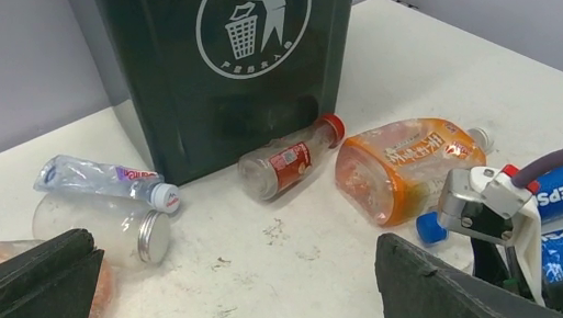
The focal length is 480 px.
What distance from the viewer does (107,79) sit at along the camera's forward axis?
0.60 metres

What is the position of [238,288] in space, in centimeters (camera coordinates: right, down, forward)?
(-4.3, 13.0, 46.5)

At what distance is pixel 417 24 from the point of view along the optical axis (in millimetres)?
856

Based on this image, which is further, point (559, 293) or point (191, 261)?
point (191, 261)

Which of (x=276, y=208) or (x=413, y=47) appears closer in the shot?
(x=276, y=208)

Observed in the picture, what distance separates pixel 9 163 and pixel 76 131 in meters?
0.10

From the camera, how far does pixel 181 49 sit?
449mm

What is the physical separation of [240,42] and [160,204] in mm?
192

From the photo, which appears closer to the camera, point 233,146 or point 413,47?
point 233,146

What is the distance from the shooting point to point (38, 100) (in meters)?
0.64

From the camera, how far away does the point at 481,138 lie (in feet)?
1.92

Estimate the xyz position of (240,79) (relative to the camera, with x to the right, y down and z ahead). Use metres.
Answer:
(-0.044, -0.084, 0.511)

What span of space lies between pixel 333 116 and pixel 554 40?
421 millimetres

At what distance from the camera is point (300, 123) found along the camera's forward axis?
62.0cm

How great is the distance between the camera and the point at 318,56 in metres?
0.56

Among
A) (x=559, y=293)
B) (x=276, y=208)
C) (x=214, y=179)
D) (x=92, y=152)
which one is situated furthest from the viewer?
(x=92, y=152)

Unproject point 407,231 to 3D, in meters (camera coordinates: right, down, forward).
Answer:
(0.134, 0.078, 0.513)

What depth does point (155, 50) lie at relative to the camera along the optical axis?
437mm

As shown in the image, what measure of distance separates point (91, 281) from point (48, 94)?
58.5 centimetres

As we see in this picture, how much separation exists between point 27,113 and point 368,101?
478 mm

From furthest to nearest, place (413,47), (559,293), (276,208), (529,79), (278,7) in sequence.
(413,47) > (529,79) > (276,208) > (278,7) > (559,293)

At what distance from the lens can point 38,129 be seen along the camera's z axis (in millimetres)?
661

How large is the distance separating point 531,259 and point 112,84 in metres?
0.48
